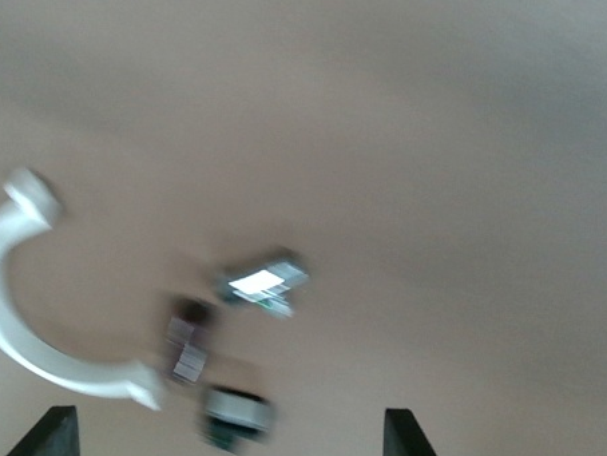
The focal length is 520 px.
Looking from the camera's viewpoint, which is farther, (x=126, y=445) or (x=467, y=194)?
(x=126, y=445)

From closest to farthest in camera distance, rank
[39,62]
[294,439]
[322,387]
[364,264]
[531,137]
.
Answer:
[39,62] → [531,137] → [364,264] → [322,387] → [294,439]

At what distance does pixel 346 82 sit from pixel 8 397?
0.383 meters

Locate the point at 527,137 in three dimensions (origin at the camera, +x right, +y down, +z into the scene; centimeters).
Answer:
(13.4, -5.5, 32.3)

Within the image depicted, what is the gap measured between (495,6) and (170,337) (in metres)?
0.308

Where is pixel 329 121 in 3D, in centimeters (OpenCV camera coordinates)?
(1.5, -6.4, 31.6)

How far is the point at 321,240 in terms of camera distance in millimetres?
355

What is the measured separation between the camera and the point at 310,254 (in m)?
0.360

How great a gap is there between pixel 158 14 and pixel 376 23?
0.121 m

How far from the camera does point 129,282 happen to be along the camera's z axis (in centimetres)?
36.9

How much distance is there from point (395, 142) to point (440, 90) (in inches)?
1.54

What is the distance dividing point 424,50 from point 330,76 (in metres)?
0.054

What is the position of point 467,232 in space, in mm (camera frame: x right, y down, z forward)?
(108, 3, 354)

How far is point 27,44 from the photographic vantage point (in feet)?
0.951

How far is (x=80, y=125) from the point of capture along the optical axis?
31.3cm

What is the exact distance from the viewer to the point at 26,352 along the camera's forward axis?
38.1cm

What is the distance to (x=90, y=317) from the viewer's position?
384 millimetres

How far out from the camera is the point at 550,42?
0.975 feet

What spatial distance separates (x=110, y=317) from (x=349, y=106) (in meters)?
0.236

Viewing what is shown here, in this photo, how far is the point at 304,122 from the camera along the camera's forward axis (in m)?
0.316

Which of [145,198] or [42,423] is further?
[145,198]

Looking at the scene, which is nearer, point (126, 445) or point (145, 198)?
point (145, 198)

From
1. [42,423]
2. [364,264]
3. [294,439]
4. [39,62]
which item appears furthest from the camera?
[294,439]
